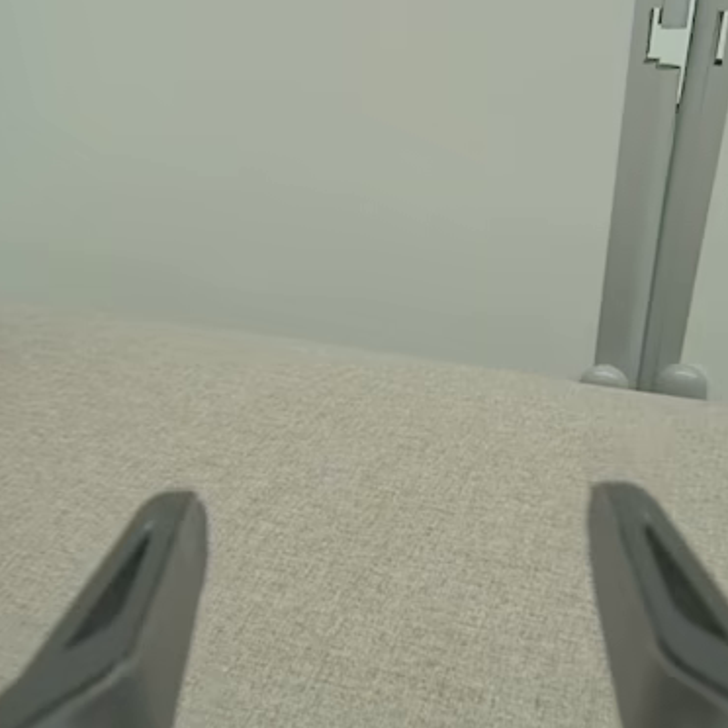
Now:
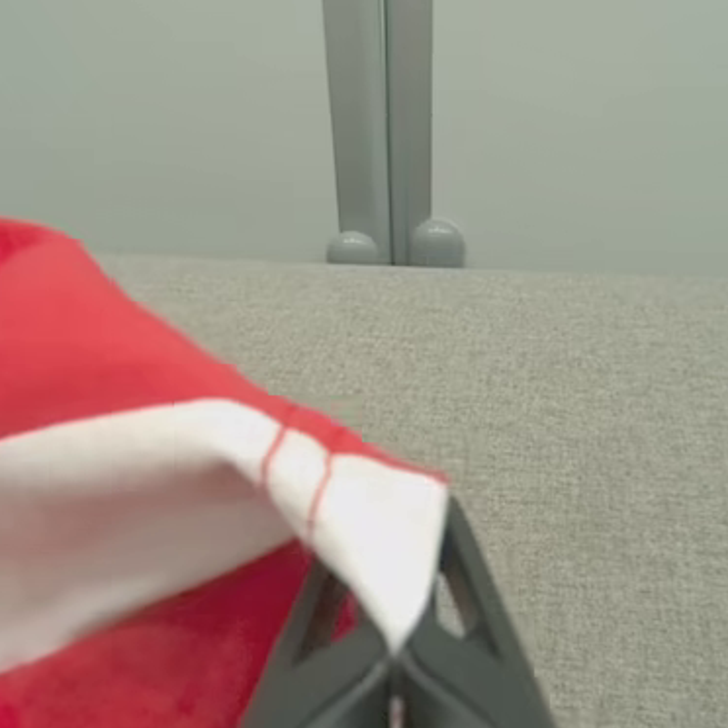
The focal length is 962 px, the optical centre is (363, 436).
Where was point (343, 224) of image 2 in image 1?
[599, 353]
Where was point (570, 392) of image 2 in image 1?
out of view
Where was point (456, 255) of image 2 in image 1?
[700, 396]
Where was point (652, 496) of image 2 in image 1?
out of view
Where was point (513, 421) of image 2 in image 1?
out of view
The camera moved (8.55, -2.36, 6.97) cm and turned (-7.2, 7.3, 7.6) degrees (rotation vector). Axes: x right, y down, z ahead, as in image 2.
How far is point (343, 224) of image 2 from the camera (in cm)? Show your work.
Match in image 1: (599, 353)
Lens distortion: small
Without the rotation = (599, 353) rotated by (7.2, -7.3, -7.6) degrees = (455, 210)
Shift in x = 455 - 343 = 112 px
Pixels from centre = 455 - 363 = 92 px
Depth = (focal length * move right - pixels from centre * move ahead) / shift = (962 * 8.55 - 92 * 6.97) / 112 = (8225.1 - 641.24) / 112 = 7583.86 / 112 = 67.7 cm
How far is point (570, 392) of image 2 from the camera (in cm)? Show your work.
Match in image 1: out of view, so can't triangulate
Estimated depth: about 29.6 cm
